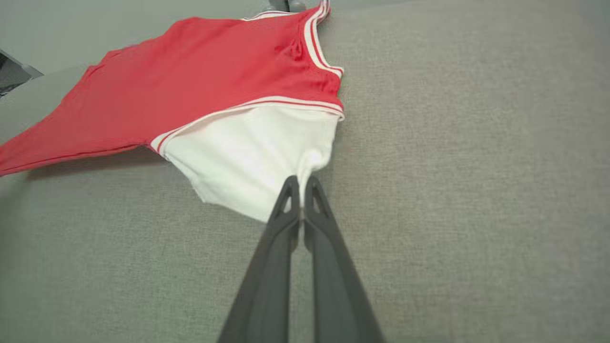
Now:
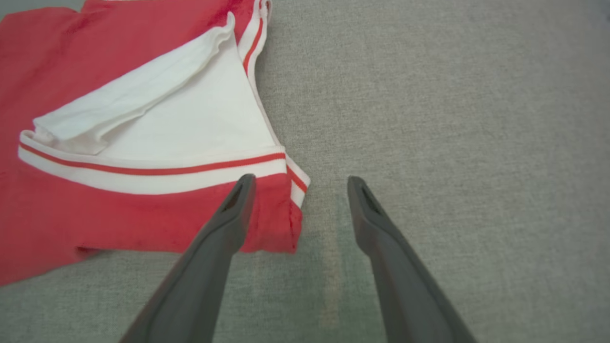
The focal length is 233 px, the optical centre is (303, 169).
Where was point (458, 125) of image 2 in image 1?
[461, 142]
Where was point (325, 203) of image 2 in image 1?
[357, 189]
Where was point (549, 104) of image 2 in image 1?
[542, 128]
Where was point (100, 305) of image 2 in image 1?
[209, 241]
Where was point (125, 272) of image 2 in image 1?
[226, 222]
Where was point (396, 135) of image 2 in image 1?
[412, 147]
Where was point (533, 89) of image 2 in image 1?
[530, 116]
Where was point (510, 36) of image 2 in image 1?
[515, 75]
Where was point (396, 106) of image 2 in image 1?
[413, 127]
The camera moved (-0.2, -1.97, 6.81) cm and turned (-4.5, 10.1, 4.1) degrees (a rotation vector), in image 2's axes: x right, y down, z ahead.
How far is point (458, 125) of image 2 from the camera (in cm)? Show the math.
In image 1: (461, 142)
Lens distortion: small
With the camera's turn undone = (461, 142) rotated by (4.5, -10.1, -4.1) degrees = (406, 118)
Shift in x = 406 - 458 = -52 px
Pixels from centre = 406 - 303 = 103 px
Depth = (focal length * move right - pixels from centre * move ahead) / shift = (233 * (-0.2) - 103 * 6.81) / (-52) = (-46.6 - 701.43) / (-52) = -748.03 / (-52) = 14.4 cm
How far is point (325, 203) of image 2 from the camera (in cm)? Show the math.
In image 1: (357, 189)
Lens distortion: small
With the camera's turn undone = (357, 189) rotated by (4.5, -10.1, -4.1) degrees = (316, 168)
Shift in y = 168 - 203 = -35 px
Pixels from centre = 168 - 169 = -1 px
Depth = (focal length * move down - pixels from centre * move ahead) / shift = (233 * (-1.97) - (-1) * 6.81) / (-35) = (-459.01 - (-6.81)) / (-35) = -452.2 / (-35) = 12.9 cm
